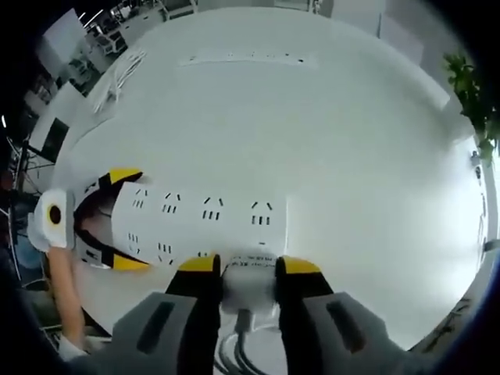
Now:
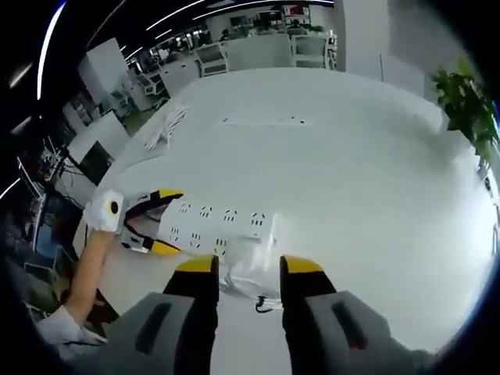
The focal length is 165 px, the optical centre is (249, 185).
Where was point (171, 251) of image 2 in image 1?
[139, 267]
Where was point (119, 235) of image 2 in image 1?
[74, 249]
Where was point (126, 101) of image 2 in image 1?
[86, 66]
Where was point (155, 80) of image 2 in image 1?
[114, 38]
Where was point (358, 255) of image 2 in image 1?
[384, 247]
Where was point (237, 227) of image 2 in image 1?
[230, 231]
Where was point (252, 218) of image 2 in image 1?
[253, 212]
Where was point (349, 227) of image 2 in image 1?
[376, 212]
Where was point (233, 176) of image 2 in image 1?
[209, 134]
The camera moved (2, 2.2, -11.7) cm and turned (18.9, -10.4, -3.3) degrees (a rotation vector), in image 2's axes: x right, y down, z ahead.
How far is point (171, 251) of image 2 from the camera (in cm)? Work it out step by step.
Match in image 1: (139, 267)
Lens distortion: too large to triangulate
Depth: about 24.6 cm
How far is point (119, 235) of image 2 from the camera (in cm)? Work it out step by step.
Match in image 1: (74, 249)
Lens distortion: too large to triangulate
Depth: about 24.7 cm
